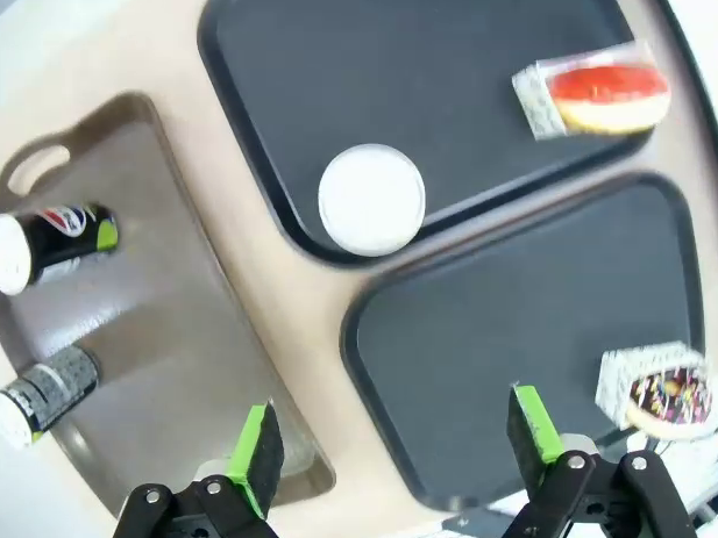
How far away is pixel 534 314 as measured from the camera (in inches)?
13.87

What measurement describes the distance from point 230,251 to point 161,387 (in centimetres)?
14.1

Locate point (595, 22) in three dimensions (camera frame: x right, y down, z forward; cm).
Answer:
(21.7, -22.8, 29.9)

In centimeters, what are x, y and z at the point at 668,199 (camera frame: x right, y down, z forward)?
(30.8, -7.2, 33.7)

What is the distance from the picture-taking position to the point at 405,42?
293mm

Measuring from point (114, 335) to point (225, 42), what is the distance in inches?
10.15

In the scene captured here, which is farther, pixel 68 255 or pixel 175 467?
pixel 175 467

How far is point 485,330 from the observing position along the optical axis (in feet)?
1.142

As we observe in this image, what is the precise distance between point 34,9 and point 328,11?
278 mm

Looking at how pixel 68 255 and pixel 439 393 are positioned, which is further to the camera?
pixel 439 393

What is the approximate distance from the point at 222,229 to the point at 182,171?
0.184 feet

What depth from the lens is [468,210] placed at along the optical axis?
1.068 feet

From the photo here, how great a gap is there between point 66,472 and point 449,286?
450 millimetres

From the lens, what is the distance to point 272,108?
29.0 cm

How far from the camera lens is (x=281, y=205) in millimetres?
308

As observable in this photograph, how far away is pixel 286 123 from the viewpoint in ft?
0.963

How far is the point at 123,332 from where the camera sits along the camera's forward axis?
1.055 ft

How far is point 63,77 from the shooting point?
0.869ft

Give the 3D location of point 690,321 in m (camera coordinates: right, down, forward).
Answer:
(0.364, 0.054, 0.359)

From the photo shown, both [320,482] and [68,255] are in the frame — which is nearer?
[68,255]

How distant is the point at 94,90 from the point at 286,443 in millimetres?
352
